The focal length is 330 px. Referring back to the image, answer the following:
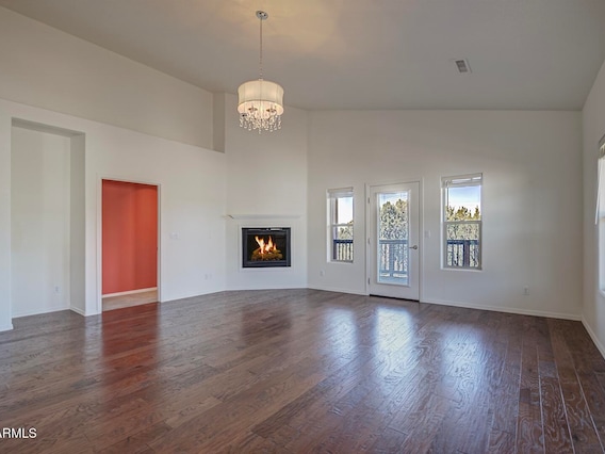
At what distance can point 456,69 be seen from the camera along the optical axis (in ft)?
13.1

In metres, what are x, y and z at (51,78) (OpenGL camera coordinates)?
(-3.49, 2.07, -4.62)

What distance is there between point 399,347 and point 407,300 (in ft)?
8.12

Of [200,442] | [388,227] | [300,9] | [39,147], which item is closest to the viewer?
[200,442]

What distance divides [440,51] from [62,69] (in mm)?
5056

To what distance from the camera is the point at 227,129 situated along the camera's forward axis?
660 cm

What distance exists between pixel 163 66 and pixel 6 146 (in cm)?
265

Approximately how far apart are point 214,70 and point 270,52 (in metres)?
1.49

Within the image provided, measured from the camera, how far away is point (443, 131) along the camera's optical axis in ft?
18.1

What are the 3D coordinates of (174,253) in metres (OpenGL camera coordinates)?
(-2.26, -0.46, -5.86)

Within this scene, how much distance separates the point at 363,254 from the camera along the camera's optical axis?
6367 mm

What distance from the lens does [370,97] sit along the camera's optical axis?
217 inches

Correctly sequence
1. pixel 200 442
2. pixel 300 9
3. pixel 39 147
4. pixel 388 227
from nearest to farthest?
pixel 200 442, pixel 300 9, pixel 39 147, pixel 388 227

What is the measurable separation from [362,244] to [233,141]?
10.7 ft

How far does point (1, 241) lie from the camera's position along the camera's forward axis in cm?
401

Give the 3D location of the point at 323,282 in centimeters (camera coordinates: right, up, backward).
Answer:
(43, -115, -685)

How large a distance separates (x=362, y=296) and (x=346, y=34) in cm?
429

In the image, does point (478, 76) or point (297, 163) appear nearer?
point (478, 76)

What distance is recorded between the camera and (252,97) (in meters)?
3.63

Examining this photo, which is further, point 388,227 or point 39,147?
point 388,227

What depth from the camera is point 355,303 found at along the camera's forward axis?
567 centimetres

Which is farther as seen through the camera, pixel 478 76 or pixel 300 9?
pixel 478 76

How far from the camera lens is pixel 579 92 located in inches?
157
